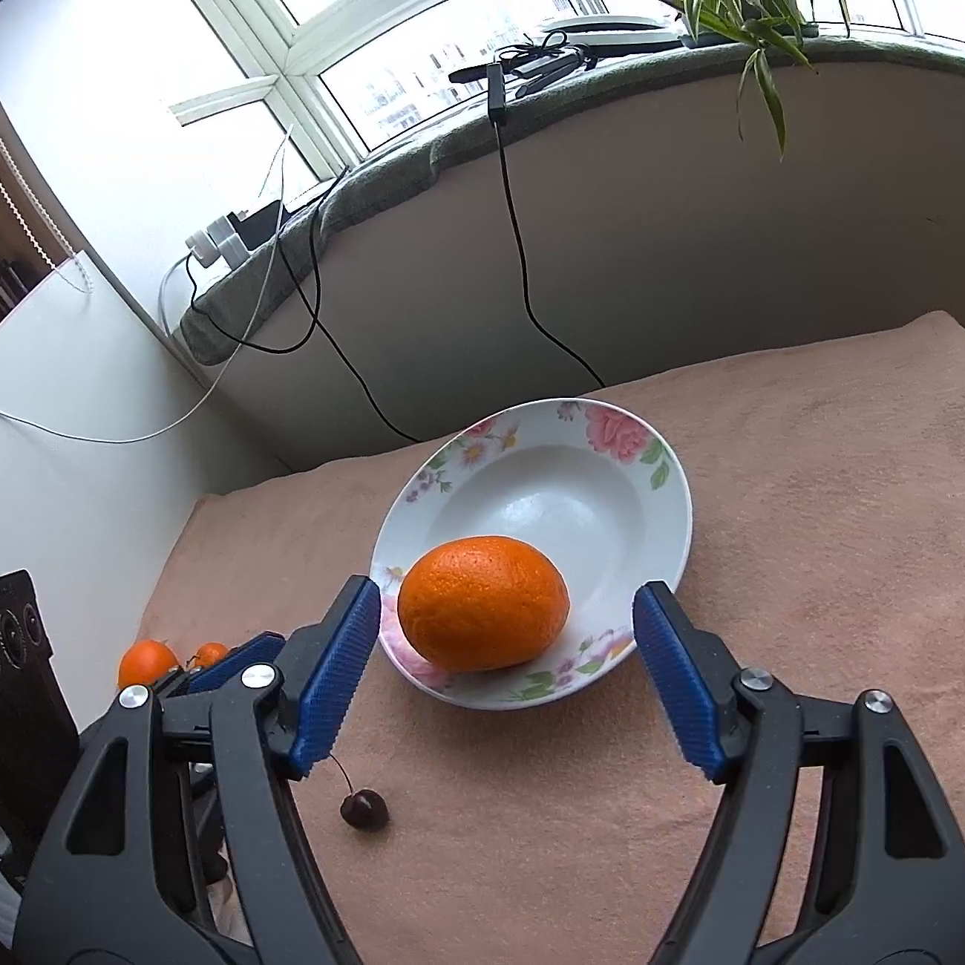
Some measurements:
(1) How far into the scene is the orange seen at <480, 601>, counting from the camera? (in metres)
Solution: around 0.164 metres
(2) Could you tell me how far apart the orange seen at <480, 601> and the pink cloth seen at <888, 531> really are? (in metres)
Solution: around 0.194 metres
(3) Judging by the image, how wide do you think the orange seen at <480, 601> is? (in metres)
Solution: around 0.070 metres
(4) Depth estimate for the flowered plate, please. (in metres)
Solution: around 0.263 metres
